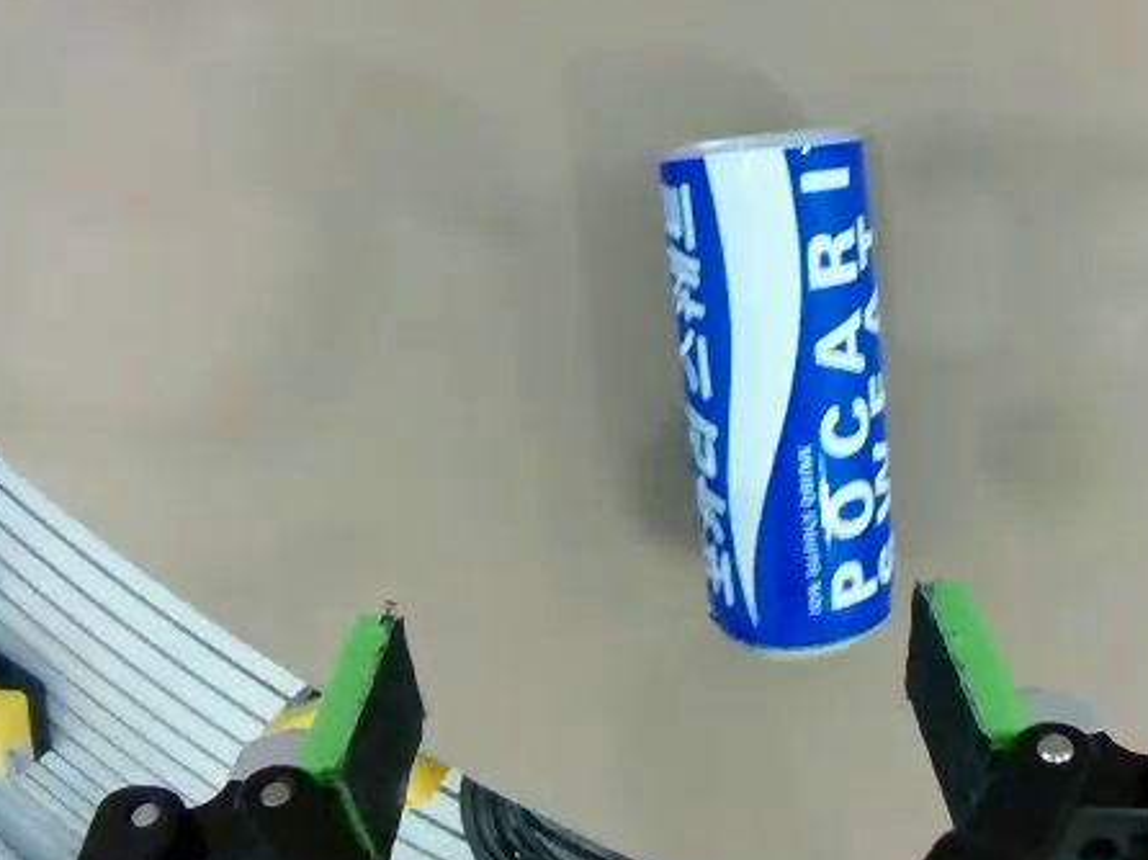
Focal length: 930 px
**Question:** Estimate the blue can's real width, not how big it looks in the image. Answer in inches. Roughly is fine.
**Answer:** around 2 inches

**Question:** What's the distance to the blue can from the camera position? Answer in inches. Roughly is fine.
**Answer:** around 9 inches

